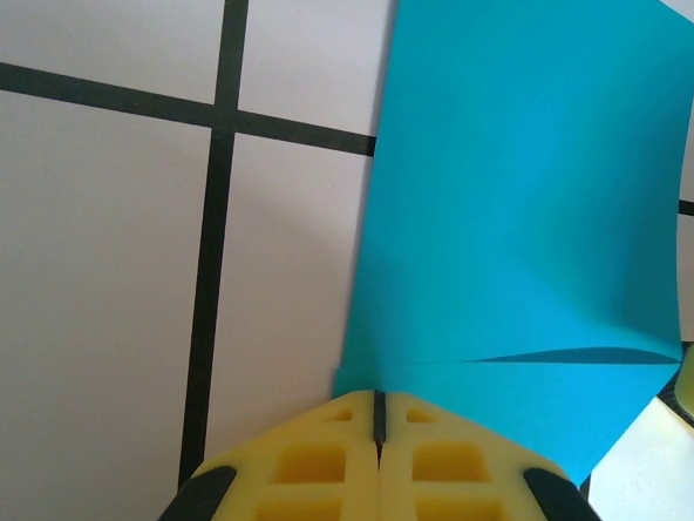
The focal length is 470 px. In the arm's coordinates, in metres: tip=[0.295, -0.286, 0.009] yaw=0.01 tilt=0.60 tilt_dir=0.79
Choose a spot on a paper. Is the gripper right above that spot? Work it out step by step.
Paper: pixel (514, 297)
Going straight down, the gripper lands at: (379, 415)
Error right in the image ≈ 0.033 m
Error up in the image ≈ 0.023 m
Image right, in the arm's axes = (cos(yaw), sin(yaw)) = (cos(0.01), sin(0.01)) = (1.000, 0.010)
Image up, in the arm's axes = (-sin(yaw), cos(yaw)) = (-0.010, 1.000)
Move = error right × image right + error up × image up = 0.033 × (1.000, 0.010) + 0.023 × (-0.010, 1.000) = (0.033, 0.023) m
Target = tip + move = (0.295, -0.286) + (0.033, 0.023) = (0.328, -0.263) m
Length of the move = √(0.033² + 0.023²) = 0.040 m
Lined up (within 0.02 m)? 0.040 ≥ 0.02, so no
